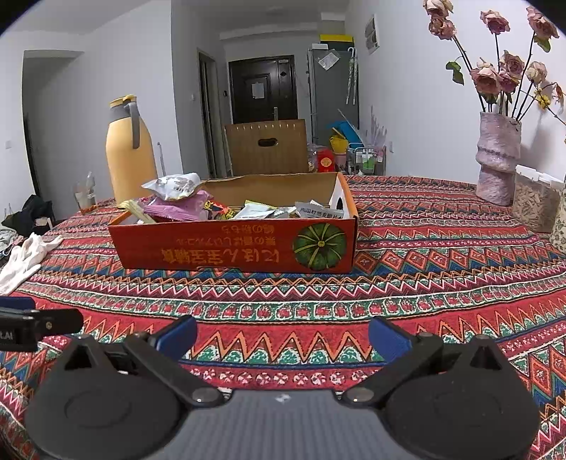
Say whether pixel (233, 317) sits closer to the lens than pixel (238, 423) does. Format: JSON
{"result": false}
Between pixel (326, 93) and pixel (284, 55), which is at greater depth? Format: JSON
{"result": "pixel (284, 55)"}
Let me know whether pixel (127, 237) is farther from the camera than 40 cm. Format: JSON
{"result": false}
What is the distance between the camera and pixel (335, 88), in cm? No need to be exact. Format: JSON
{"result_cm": 252}
